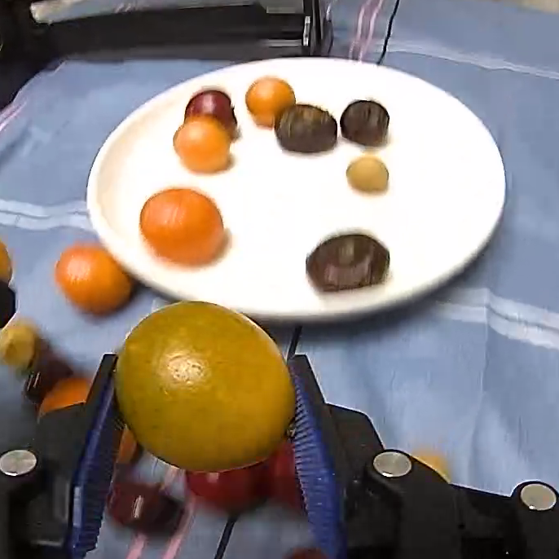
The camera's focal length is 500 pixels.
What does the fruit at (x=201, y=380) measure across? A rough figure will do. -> about 0.04 meters
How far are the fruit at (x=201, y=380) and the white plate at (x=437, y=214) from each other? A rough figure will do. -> about 0.22 meters
